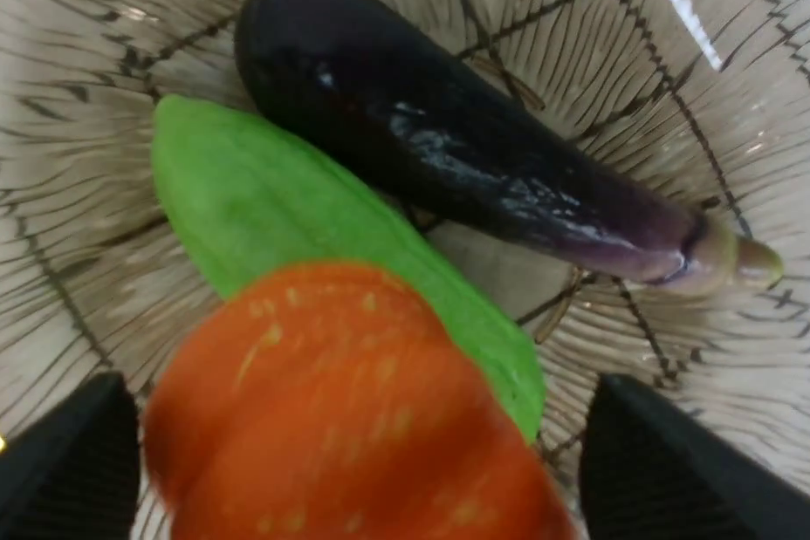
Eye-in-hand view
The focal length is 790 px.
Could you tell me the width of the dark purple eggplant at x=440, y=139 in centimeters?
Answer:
3 centimetres
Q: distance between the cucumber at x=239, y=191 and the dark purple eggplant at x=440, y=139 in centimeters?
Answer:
5 centimetres
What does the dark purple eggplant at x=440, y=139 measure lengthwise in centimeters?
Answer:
12 centimetres
